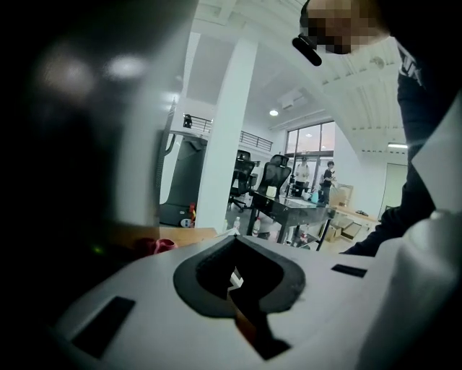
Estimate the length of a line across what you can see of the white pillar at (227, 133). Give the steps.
Physical span ≈ 21.4 cm
Opposite edges: (211, 131), (239, 136)
Span in the image = √((239 - 211)² + (136 - 131)²) = 28 px
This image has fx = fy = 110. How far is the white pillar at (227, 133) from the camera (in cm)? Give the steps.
Depth = focal length × physical span / span in the image = 110 × 21.4 / 28 = 84.1 cm
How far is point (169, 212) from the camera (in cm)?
114.9
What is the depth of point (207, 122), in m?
5.969
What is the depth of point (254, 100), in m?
4.936
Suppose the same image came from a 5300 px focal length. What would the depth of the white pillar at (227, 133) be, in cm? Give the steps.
Depth = focal length × physical span / span in the image = 5300 × 21.4 / 28 = 4050.7 cm
